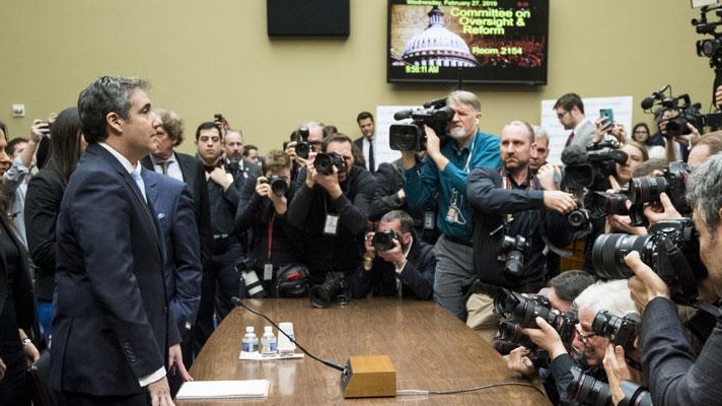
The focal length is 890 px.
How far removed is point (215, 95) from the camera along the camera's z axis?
8.49 m

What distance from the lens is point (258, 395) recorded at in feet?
7.79

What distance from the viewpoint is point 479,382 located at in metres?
2.50

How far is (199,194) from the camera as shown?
439 centimetres

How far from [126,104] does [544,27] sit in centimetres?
667

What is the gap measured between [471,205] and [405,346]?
39.5 inches

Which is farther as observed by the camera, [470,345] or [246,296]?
[246,296]

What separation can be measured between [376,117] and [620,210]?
245 inches

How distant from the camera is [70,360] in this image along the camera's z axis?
7.49ft

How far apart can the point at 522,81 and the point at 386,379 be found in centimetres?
651

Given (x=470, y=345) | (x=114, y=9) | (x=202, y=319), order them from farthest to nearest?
(x=114, y=9) → (x=202, y=319) → (x=470, y=345)

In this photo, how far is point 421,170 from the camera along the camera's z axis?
164 inches

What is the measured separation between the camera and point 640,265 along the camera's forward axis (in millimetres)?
1735

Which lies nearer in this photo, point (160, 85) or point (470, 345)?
point (470, 345)

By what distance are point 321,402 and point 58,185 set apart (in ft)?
5.13

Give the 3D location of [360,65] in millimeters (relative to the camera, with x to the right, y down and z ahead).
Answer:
(-3, -1316, 8527)

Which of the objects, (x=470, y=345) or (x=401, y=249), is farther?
(x=401, y=249)

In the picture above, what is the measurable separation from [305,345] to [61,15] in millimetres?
6364

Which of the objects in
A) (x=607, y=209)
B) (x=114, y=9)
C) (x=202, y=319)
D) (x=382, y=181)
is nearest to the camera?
(x=607, y=209)

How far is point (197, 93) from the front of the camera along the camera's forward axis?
846 centimetres

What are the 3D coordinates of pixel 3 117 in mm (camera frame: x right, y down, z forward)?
(-3271, -784, 8323)

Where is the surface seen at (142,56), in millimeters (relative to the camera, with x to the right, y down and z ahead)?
(-2037, -1368, 8424)

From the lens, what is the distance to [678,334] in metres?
1.65
